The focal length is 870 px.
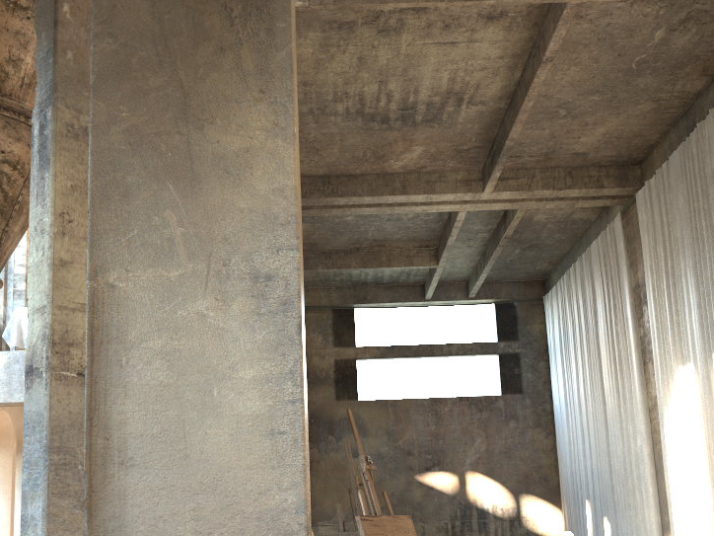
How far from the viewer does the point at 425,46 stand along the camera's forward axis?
15.1m

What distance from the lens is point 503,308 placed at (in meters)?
29.0

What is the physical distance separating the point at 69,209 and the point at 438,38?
1017cm

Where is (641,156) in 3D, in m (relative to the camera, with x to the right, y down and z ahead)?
(6.29, -2.43, 19.77)

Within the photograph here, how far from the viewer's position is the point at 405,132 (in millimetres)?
18083

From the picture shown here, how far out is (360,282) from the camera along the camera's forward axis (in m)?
28.3

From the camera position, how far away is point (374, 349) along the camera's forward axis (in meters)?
28.4

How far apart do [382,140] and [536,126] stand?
10.3 ft

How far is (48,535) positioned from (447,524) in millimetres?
23156

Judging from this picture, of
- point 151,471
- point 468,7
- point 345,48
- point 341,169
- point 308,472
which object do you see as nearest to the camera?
point 151,471

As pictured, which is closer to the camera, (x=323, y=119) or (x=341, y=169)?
(x=323, y=119)

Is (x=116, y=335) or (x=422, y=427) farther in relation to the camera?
(x=422, y=427)

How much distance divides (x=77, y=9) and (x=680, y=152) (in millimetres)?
14049

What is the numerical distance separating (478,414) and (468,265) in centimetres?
491

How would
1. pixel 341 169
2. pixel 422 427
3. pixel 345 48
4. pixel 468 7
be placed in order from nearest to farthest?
pixel 468 7 < pixel 345 48 < pixel 341 169 < pixel 422 427

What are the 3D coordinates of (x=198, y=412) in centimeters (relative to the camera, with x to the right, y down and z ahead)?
(-79, 71, 425)

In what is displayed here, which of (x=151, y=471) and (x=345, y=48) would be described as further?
(x=345, y=48)

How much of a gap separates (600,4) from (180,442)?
12037 mm

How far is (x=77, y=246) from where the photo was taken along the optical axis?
5759mm

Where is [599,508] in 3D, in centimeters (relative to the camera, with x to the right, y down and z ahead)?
(646, 640, 2268)

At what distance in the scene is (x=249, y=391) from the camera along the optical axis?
429cm

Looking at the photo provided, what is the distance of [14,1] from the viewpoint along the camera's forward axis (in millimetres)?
6954

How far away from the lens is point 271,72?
4.80 m
